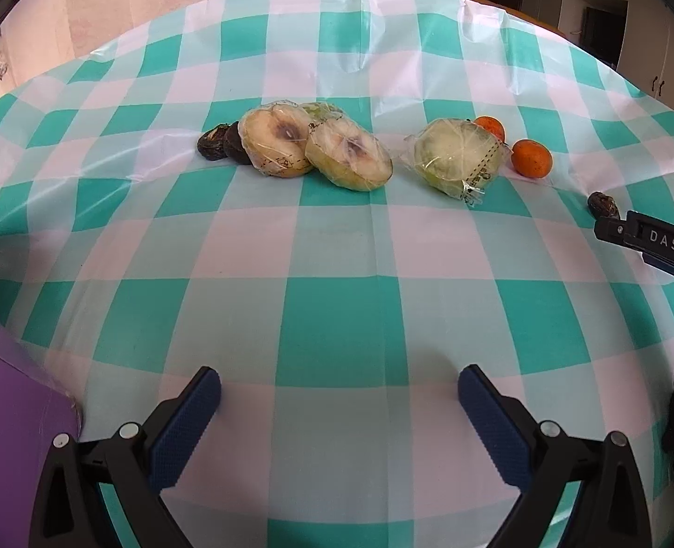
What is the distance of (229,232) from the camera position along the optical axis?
169mm

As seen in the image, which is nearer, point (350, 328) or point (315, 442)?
point (315, 442)

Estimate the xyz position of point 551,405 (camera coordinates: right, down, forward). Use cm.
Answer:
(10.4, 6.2, 10.0)

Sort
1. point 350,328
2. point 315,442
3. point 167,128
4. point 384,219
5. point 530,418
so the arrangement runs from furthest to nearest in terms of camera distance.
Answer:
point 167,128 → point 384,219 → point 350,328 → point 315,442 → point 530,418

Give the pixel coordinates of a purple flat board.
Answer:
(10, 449)

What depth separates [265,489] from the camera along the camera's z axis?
8.6cm

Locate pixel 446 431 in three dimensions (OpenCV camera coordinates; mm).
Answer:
(45, 64, 99)

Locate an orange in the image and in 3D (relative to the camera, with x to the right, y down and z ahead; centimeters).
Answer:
[533,157], at (17.2, -10.5, 19.5)

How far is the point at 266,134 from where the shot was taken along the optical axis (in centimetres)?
17.8

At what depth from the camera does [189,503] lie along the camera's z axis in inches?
3.08

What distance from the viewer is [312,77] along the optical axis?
256 millimetres

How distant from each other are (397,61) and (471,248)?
9.03 inches

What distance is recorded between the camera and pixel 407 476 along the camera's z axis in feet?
0.291

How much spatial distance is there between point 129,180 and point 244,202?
0.141 metres

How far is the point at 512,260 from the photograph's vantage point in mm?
154

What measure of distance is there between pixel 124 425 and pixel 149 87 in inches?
13.86

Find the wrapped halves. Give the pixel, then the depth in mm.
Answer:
(349, 156), 168 mm

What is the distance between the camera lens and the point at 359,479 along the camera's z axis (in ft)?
0.292

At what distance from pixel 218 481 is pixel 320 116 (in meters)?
0.251

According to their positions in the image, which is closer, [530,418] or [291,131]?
[530,418]
